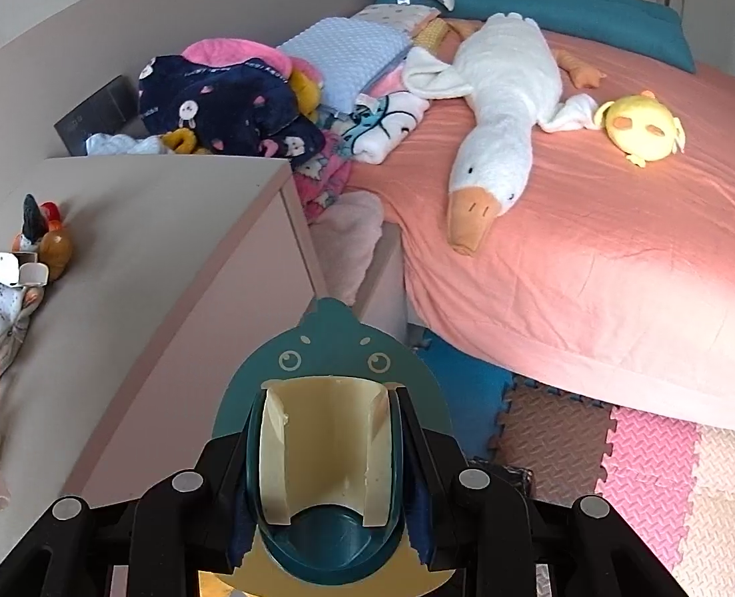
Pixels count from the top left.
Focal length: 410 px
Camera-to-pink bed near [632, 254] range?
[1] 404 mm
[2] 607 mm
[2] 607 mm
Find the real distance, not the image one, between the pink bed near [632, 254] and the teal bird-shaped holder near [332, 380].
[1] 705 mm
[2] 995 mm
[1] 705 mm
the depth at the surface at [37, 20]?
[1] 373 mm
[2] 227 mm
[1] 373 mm
Okay, the teal bird-shaped holder near [332, 380] versus the surface at [98, 131]: which one's closer to the camera?
[1] the surface at [98, 131]
[2] the teal bird-shaped holder near [332, 380]
[2] the teal bird-shaped holder near [332, 380]
From where the camera stands, is the surface at [283, 69] or the surface at [298, 256] closer?
[1] the surface at [298, 256]
[2] the surface at [283, 69]
[1] the surface at [298, 256]
